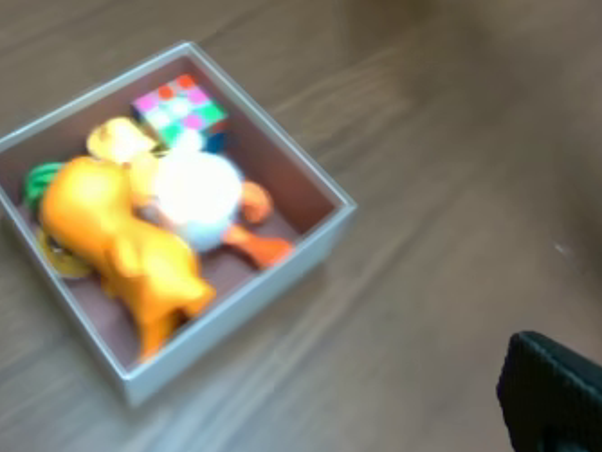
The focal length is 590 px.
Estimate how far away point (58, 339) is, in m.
0.429
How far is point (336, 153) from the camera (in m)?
0.541
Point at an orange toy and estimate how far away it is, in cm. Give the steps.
Location: (141, 258)
Edge pixels: (63, 165), (178, 320)
Size in the image = √((178 - 63)² + (320 - 165)²) = 193 px
True size ≈ 13.2 cm
Depth = focal length × true size / size in the image = 590 × 13.2 / 193 = 40.4 cm
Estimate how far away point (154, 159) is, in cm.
45.6
